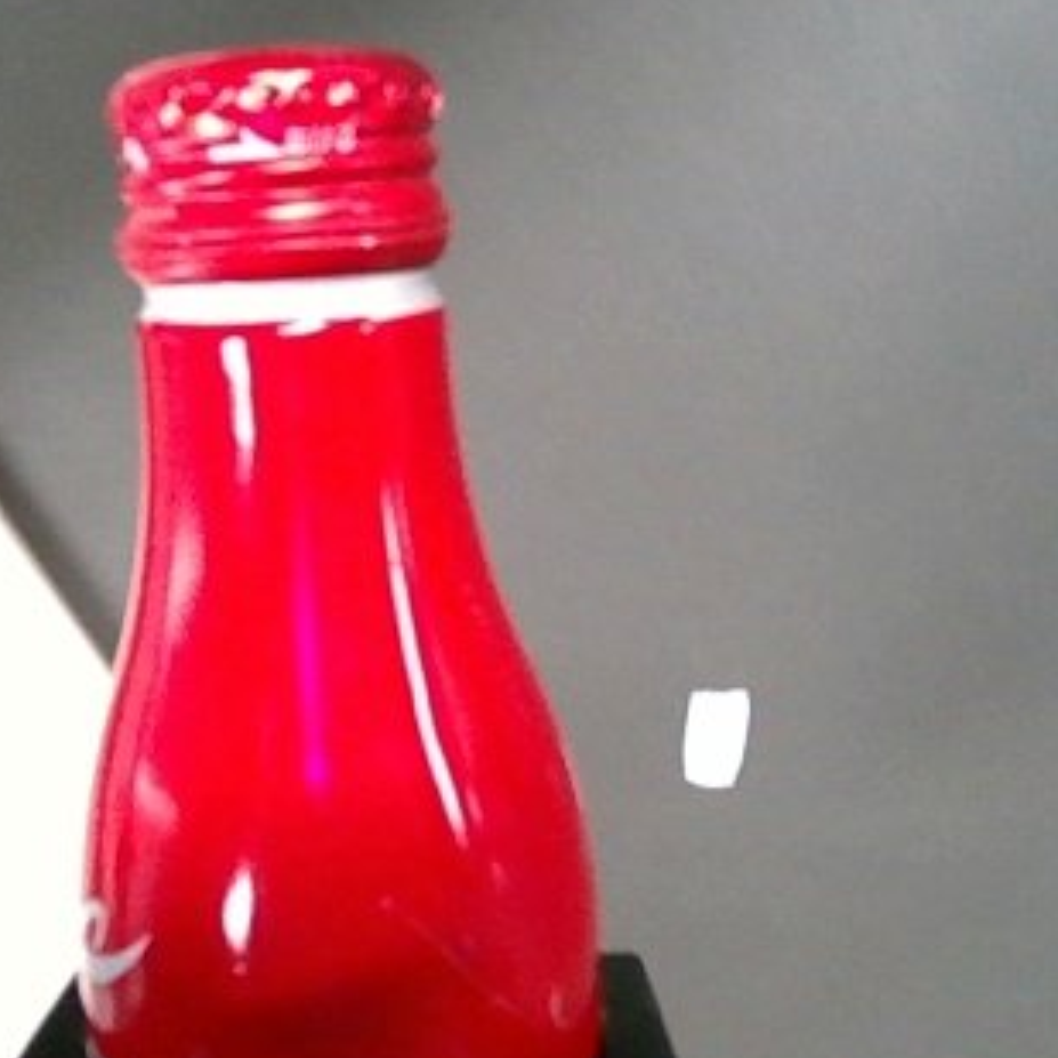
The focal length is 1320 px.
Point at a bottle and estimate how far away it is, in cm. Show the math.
Location: (340, 895)
Edge pixels: (111, 715), (549, 715)
Apparent span = 549 − 111 = 438 px
Physical span ≈ 4.1 cm
Distance = focal length × physical span ÷ apparent span = 1320 × 4.1 ÷ 438 = 12.4 cm
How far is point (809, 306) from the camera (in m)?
0.374
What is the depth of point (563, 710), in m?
0.397
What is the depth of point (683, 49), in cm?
36.6
